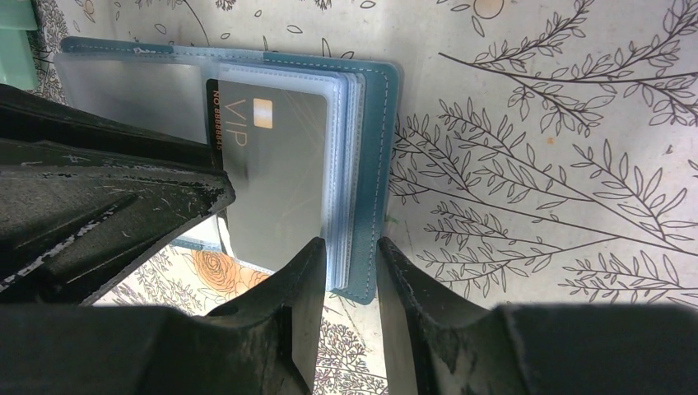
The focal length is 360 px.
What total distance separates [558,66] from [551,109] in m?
0.012

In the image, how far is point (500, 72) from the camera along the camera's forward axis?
11.3 centimetres

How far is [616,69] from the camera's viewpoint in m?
0.100

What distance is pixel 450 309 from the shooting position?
7.5 centimetres

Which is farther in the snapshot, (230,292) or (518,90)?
(230,292)

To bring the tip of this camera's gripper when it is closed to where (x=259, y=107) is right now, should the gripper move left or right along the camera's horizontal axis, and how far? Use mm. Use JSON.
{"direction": "left", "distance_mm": 36}

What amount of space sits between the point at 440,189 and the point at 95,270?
0.428 ft

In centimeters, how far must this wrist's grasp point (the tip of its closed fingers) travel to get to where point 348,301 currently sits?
3.7

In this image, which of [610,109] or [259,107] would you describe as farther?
[259,107]

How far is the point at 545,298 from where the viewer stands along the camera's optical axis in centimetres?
12.8

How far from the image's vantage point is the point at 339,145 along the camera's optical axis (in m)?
0.133

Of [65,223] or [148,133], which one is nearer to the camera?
[65,223]

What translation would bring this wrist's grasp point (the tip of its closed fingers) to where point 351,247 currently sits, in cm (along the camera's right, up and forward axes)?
(0.1, -0.1, 0.5)

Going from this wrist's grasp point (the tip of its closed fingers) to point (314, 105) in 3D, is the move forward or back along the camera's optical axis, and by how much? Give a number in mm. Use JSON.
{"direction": "back", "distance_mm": 19}

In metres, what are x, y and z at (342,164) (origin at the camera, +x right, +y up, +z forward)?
(-0.004, 0.014, 0.137)

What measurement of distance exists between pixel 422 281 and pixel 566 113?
0.068 meters

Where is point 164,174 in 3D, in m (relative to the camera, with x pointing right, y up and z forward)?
(-0.067, 0.010, 0.127)

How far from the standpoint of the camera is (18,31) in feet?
0.698

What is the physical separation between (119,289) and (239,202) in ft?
0.620

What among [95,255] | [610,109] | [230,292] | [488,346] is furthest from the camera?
[230,292]

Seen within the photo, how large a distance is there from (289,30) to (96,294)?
124mm

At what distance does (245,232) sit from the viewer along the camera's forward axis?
0.168m

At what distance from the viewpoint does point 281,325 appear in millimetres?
66

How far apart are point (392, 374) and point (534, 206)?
7.3 cm

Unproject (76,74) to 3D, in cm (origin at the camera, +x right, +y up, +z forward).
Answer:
(-12.4, 5.7, 15.7)

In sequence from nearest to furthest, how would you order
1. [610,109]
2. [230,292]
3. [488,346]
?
[488,346]
[610,109]
[230,292]

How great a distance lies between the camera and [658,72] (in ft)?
0.314
